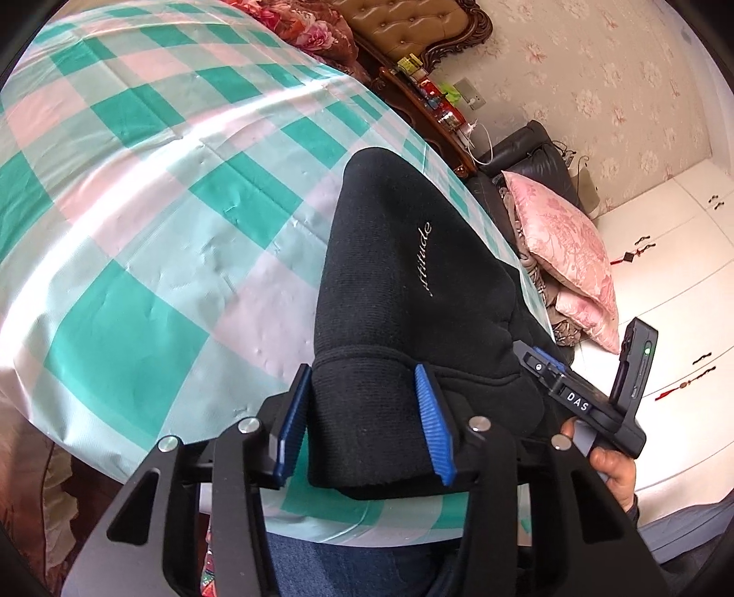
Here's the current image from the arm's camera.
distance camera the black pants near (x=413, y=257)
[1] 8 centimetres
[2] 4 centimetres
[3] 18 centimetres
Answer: 3
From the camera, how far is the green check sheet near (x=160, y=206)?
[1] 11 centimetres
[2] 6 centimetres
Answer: 1
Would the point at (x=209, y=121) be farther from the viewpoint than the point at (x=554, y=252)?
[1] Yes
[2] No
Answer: 2
